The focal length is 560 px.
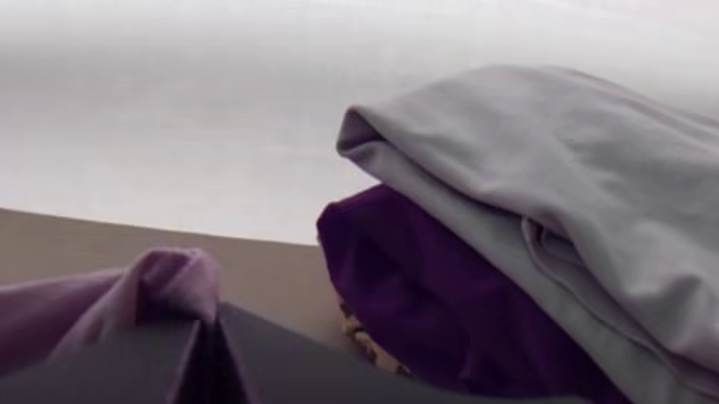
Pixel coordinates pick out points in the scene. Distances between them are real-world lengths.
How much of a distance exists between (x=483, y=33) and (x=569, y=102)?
231 millimetres

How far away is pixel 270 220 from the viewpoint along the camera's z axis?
1.717 feet

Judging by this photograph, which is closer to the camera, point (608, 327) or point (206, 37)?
point (608, 327)

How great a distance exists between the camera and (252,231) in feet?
1.696

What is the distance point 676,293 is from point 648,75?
15.93 inches

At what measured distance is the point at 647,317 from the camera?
0.165 meters

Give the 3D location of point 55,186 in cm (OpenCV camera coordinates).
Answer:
(-29.6, -1.3, 48.8)

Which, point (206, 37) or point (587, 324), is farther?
point (206, 37)

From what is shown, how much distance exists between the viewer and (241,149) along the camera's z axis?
1.595ft

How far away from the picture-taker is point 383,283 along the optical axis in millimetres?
245

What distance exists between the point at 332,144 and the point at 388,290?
10.49 inches

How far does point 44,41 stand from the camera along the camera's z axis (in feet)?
1.357

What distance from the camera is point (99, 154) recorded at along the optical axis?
0.475 meters

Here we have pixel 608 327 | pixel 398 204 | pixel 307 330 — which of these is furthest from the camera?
pixel 307 330

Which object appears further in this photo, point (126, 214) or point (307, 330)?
point (126, 214)

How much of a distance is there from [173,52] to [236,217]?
16.9 centimetres

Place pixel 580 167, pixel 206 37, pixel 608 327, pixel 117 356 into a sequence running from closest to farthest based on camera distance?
pixel 117 356, pixel 608 327, pixel 580 167, pixel 206 37

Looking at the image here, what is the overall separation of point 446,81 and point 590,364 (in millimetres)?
156

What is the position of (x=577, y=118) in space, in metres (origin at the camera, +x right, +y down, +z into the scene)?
(0.099, -0.035, 0.233)

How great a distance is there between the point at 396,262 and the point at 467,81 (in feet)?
0.327

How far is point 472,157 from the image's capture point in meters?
0.226

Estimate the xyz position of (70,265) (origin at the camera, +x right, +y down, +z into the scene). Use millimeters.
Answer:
(-209, 50, 366)

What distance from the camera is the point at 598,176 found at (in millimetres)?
206
